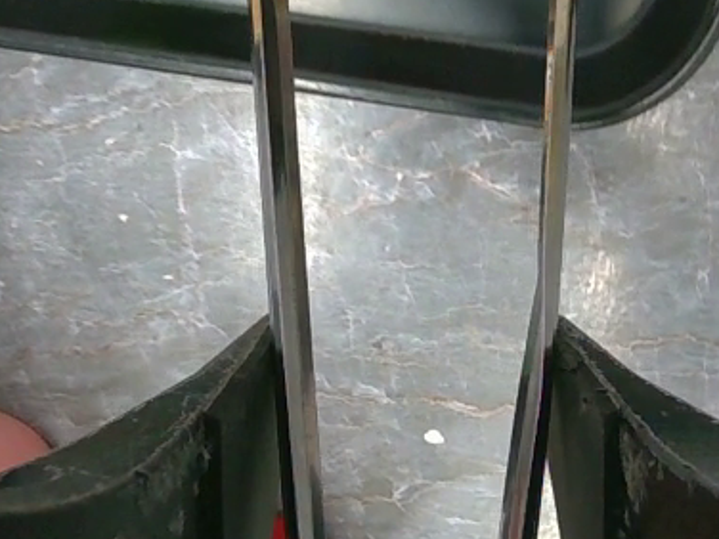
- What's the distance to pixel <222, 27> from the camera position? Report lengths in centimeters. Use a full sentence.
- From the viewpoint of this photo, pixel <222, 27> is 22.4 cm away.
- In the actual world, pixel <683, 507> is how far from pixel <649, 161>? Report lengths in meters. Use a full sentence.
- The real-world distance between pixel <683, 507> and pixel <649, 161> is approximately 0.168 m.
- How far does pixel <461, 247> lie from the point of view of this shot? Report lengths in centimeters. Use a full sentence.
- Looking through the camera, pixel <461, 247> is about 24.3 cm away.
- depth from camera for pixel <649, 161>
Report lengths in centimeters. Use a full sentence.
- The estimated depth of pixel <649, 161> from the camera is 21.6 cm.
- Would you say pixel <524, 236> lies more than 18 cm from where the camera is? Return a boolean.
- true
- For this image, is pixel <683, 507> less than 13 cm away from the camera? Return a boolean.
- true
